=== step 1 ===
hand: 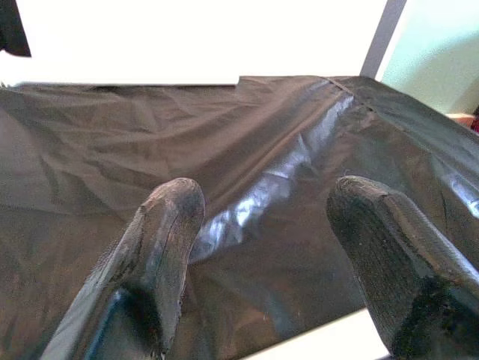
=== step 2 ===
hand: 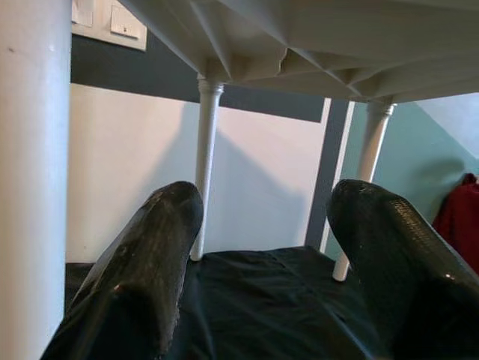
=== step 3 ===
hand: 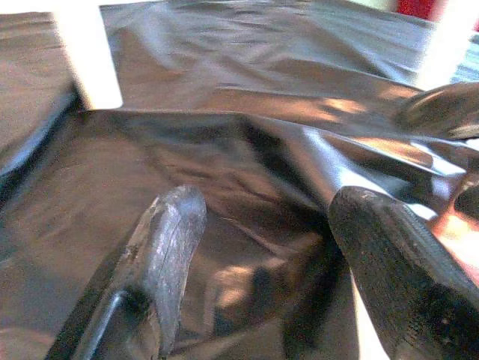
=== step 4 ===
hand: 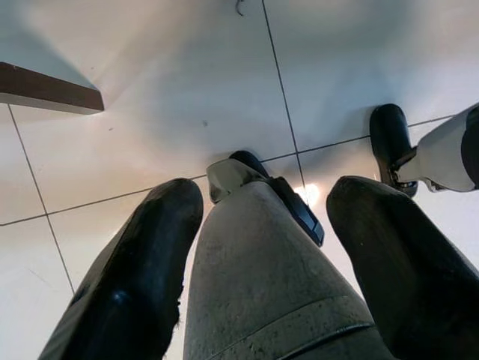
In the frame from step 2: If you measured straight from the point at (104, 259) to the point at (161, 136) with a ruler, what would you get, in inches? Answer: approx 25.6in
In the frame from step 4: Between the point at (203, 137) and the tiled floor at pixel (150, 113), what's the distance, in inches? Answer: 4.4in
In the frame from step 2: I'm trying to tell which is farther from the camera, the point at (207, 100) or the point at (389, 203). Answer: The point at (207, 100).
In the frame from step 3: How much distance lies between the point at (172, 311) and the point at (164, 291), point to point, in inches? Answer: Best guess: 0.3in.
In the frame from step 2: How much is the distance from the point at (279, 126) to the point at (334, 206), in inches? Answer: roughly 29.6in
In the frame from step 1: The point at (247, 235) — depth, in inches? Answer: The camera is 10.3in from the point at (247, 235).
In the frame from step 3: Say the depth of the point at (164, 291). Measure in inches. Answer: I'd say 2.6in.
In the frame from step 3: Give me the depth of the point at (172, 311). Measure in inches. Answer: About 2.8in from the camera.
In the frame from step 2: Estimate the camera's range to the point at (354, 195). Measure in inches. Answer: About 3.4in.
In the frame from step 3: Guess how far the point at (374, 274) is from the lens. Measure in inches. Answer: Estimated at 3.0in.
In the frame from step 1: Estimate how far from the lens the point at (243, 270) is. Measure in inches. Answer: Depth: 9.1in.
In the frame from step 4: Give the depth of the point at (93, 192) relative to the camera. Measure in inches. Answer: Looks like 24.4in.
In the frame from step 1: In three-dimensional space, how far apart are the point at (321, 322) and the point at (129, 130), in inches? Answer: 12.8in or so.
